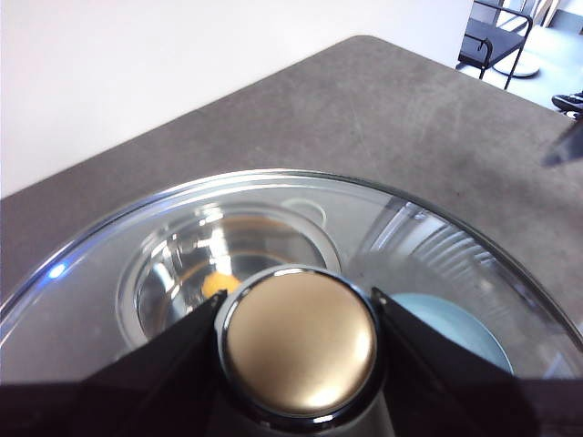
Checking: how far is pixel (95, 51) from my camera right now?
A: 69cm
B: 142cm
A
What's the distance between pixel (301, 69) and pixel (291, 399)?
A: 60cm
B: 100cm
B
What distance is pixel (291, 399) from the camera at?
A: 32cm
B: 9cm
C: 17cm
D: 61cm
B
Distance of pixel (437, 241) from the lens?
A: 34cm
B: 60cm
C: 19cm
D: 106cm
C
distance from pixel (95, 51) to pixel (269, 198)?
A: 64cm
B: 138cm
A
Estimate how far from the lens pixel (301, 69) is.
A: 39cm
B: 63cm
C: 101cm
C
